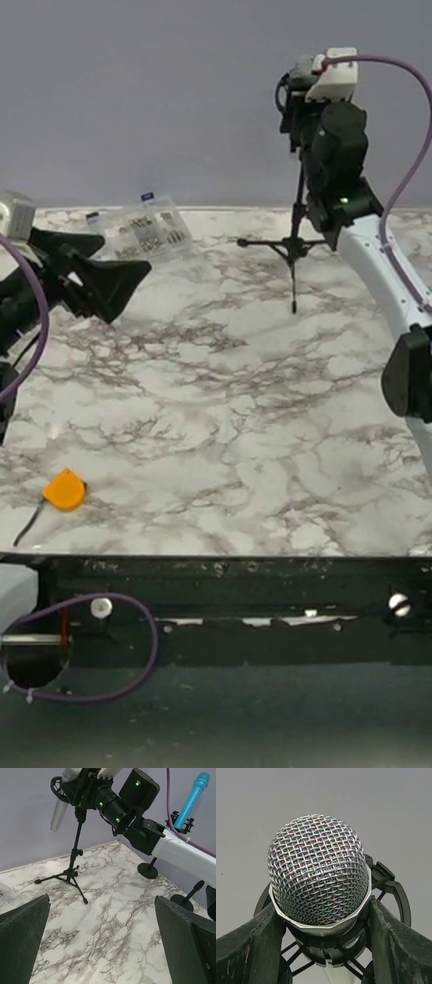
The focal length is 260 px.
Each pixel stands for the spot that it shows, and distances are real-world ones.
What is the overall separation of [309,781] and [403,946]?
0.510ft

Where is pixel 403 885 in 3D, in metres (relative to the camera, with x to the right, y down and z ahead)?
(0.078, 0.009, 0.253)

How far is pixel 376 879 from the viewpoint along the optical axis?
0.172 meters

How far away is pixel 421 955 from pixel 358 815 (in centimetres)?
15.8

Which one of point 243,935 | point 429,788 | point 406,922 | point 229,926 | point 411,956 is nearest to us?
point 411,956

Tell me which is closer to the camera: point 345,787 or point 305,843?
point 305,843

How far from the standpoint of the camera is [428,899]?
26.0 cm

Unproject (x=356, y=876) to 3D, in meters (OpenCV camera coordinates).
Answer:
(0.014, 0.000, 0.111)

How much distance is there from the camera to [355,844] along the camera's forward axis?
11.1cm

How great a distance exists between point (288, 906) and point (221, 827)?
15.1cm

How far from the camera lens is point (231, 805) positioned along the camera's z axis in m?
0.219

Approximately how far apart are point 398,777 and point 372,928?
12.5 centimetres

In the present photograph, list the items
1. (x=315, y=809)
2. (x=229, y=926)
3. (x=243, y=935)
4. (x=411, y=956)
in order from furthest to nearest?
(x=229, y=926) > (x=315, y=809) > (x=243, y=935) > (x=411, y=956)

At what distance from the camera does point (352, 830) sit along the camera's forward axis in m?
0.113

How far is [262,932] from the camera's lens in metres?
0.099

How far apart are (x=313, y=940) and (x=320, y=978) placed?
250 mm

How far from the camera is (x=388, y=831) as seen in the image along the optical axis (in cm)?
21.8

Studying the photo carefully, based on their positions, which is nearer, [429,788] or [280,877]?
[280,877]

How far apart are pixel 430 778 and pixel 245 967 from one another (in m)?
0.179

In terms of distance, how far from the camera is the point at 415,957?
69 mm

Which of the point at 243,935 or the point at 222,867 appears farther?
the point at 222,867

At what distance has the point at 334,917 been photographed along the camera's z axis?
116mm

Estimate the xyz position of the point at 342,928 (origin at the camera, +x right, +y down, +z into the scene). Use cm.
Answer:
(0.9, 2.5, 12.7)
